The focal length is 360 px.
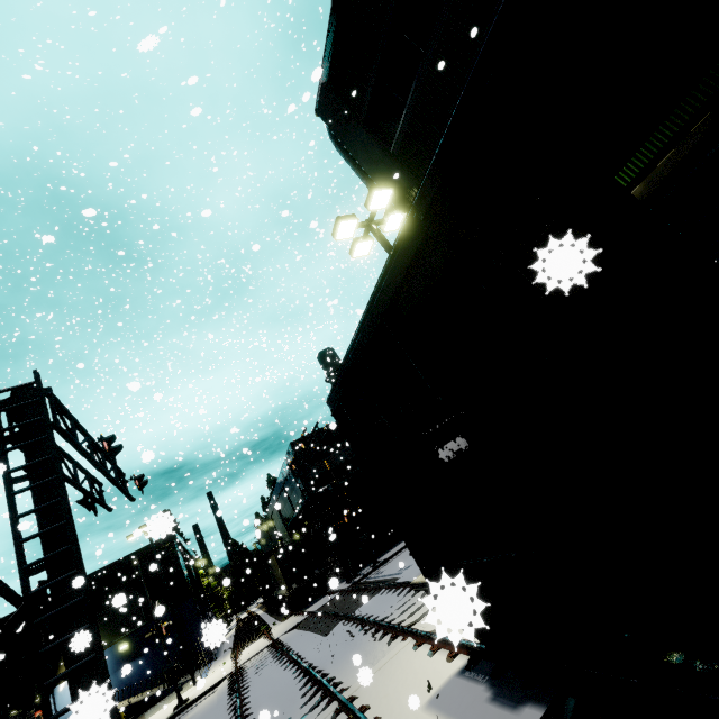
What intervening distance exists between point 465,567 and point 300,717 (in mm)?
7080

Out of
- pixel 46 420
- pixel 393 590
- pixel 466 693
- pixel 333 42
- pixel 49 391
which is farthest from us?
pixel 393 590

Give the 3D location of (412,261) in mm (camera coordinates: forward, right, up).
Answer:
(3705, 550, 1013)

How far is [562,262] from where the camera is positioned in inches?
31.9

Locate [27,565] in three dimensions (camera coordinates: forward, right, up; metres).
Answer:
(6.45, -5.96, -3.70)

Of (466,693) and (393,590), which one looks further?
(393,590)

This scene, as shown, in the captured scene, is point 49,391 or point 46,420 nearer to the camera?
point 46,420

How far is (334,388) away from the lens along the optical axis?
631cm

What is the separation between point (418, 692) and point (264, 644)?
1925 centimetres

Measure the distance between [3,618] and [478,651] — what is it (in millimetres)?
38576

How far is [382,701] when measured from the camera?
6512 millimetres

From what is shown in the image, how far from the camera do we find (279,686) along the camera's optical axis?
11594mm

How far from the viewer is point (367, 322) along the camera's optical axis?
474cm

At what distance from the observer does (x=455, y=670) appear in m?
6.05

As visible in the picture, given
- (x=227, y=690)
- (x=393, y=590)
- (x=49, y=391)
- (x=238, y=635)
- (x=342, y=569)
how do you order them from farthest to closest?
(x=238, y=635) > (x=342, y=569) > (x=227, y=690) > (x=393, y=590) > (x=49, y=391)

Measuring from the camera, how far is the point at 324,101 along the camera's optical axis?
1210cm

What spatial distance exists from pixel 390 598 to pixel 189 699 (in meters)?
13.7

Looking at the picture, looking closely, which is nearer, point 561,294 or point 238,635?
point 561,294

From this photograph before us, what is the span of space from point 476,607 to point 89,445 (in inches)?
507

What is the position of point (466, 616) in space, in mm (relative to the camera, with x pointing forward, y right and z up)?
(1065, 318, -761)

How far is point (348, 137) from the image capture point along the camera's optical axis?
457 inches

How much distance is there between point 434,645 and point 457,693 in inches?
77.6

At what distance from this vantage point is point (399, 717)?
573cm
